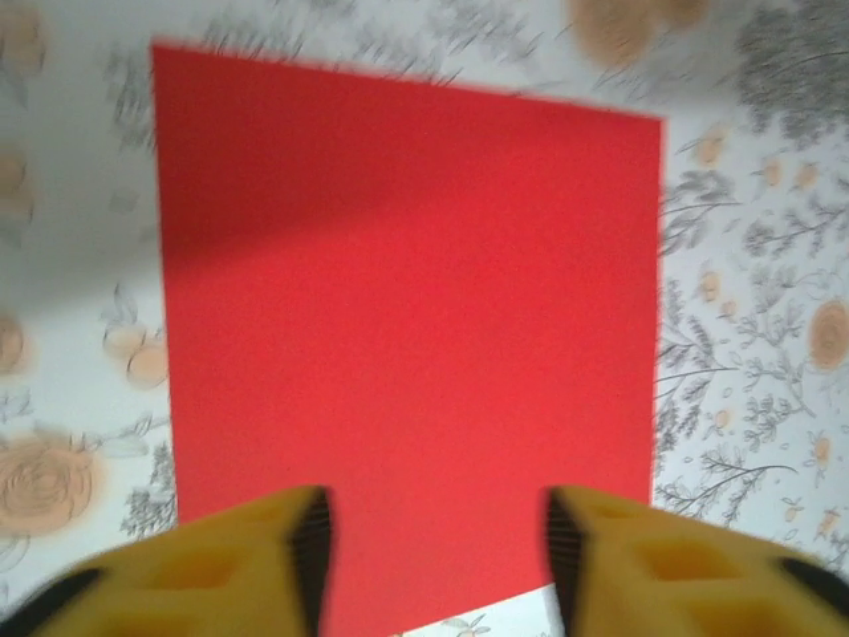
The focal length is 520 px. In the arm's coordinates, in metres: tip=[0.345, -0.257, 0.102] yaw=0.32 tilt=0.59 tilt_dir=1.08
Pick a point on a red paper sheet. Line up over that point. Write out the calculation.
Red paper sheet: pixel (411, 278)
Spot straight below the gripper: (324, 413)
Offset right in the image ≈ 0.032 m
Offset up in the image ≈ 0.044 m
Image right, in the arm's axes = (cos(yaw), sin(yaw)) = (cos(0.32), sin(0.32)) = (0.949, 0.315)
Image up, in the arm's axes = (-sin(yaw), cos(yaw)) = (-0.315, 0.949)
Move = offset right · image right + offset up · image up = 0.032 · (0.949, 0.315) + 0.044 · (-0.315, 0.949) = (0.017, 0.052) m
Goal = tip + move = (0.345, -0.257) + (0.017, 0.052) = (0.362, -0.205) m
Length of the move = √(0.017² + 0.052²) = 0.055 m
Already lined up (within 0.02 m)? 0.055 ≥ 0.02, so no
